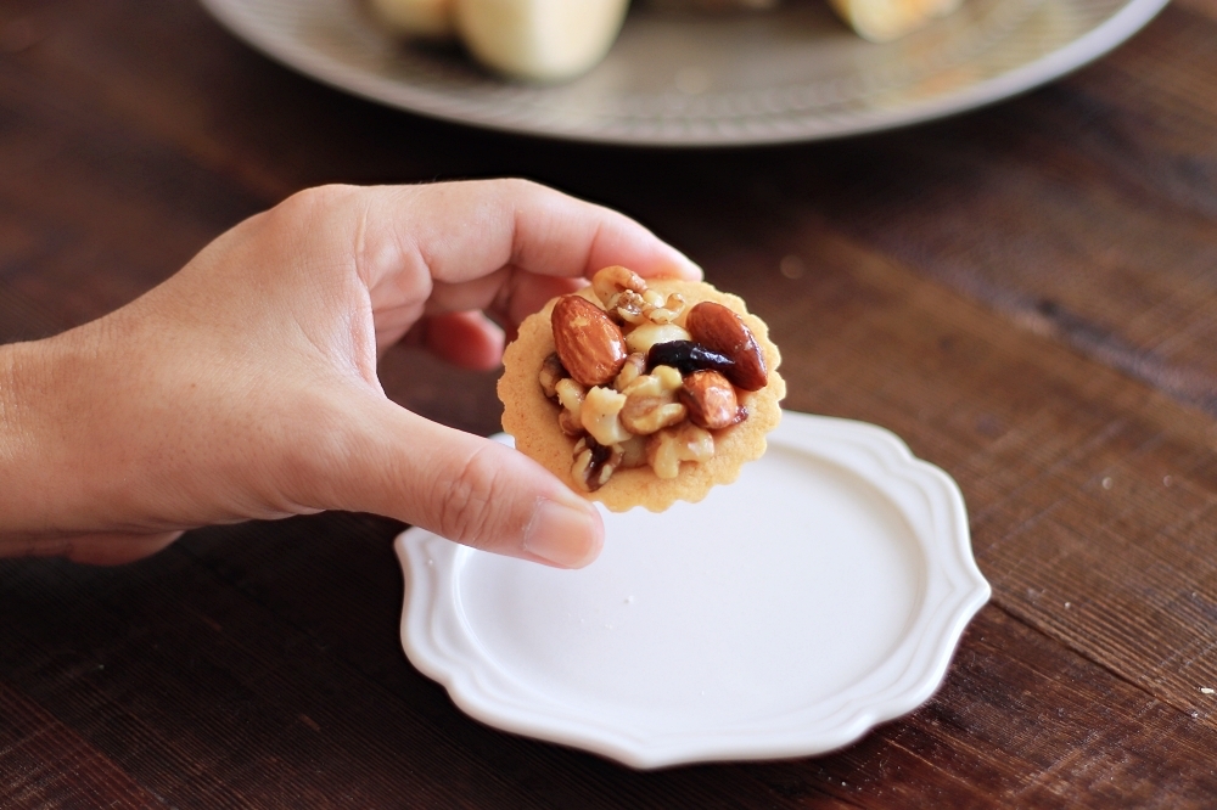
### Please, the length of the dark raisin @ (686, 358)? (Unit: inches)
0.8

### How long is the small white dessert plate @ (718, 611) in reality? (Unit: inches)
5.1

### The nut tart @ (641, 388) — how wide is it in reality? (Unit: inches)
2.5

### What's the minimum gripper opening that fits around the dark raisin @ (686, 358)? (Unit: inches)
0.3

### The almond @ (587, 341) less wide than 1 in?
yes

